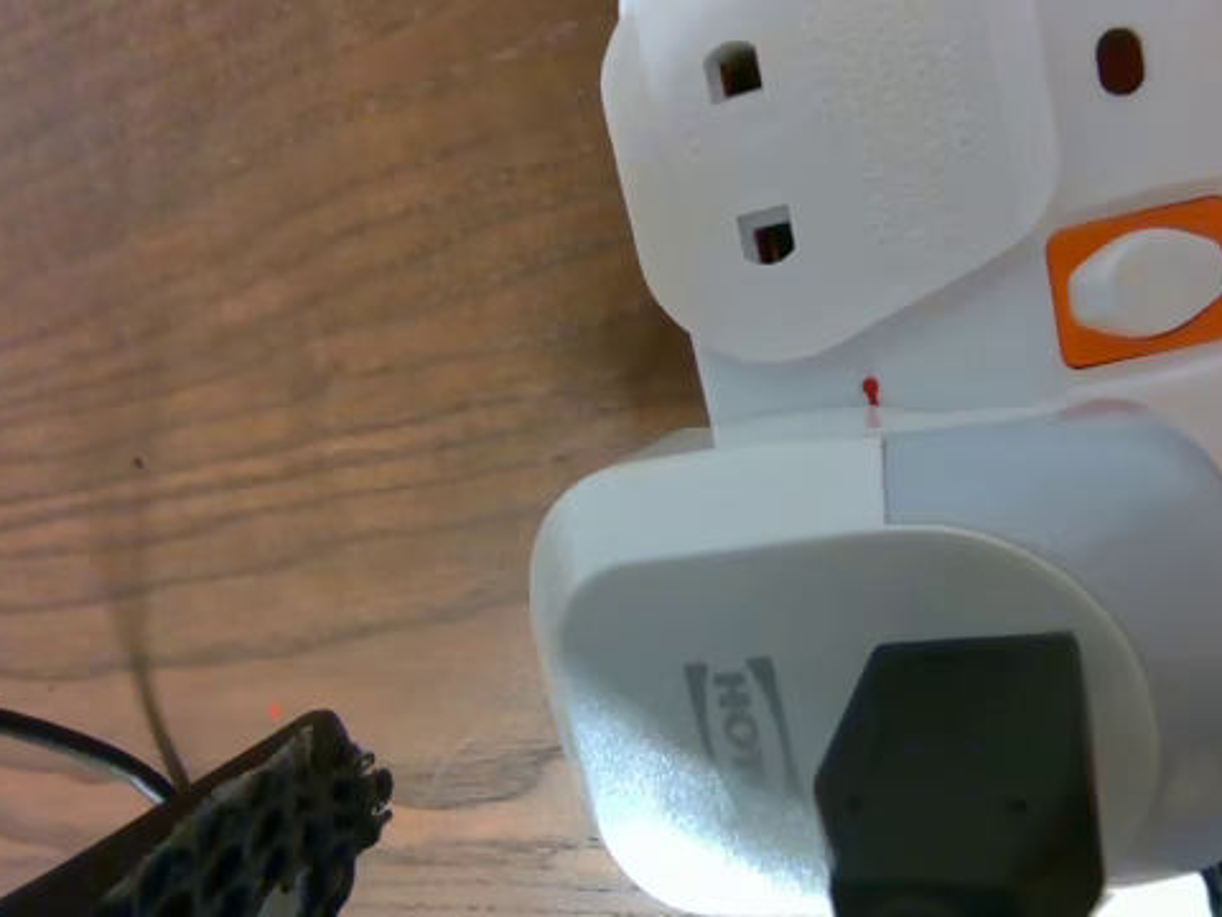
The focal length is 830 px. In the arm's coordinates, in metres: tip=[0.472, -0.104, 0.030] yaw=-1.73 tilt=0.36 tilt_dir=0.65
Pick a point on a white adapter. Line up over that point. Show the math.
White adapter: pixel (935, 177)
Spot straight below the gripper: (731, 757)
Gap right in the picture ≈ 0.019 m
Gap up in the picture ≈ 0.065 m
Picture right, in the arm's axes = (cos(yaw), sin(yaw)) = (cos(-1.73), sin(-1.73)) = (-0.159, -0.987)
Picture up, in the arm's axes = (-sin(yaw), cos(yaw)) = (0.987, -0.159)
Move = gap right * picture right + gap up * picture up = 0.019 * (-0.159, -0.987) + 0.065 * (0.987, -0.159) = (0.061, -0.029) m
New position = tip + move = (0.472, -0.104) + (0.061, -0.029) = (0.533, -0.133) m
Distance to move = sqrt(0.061^2 + (-0.029)^2) = 0.068 m
Lined up to begin with (within 0.02 m)? 0.068 >= 0.02, so no
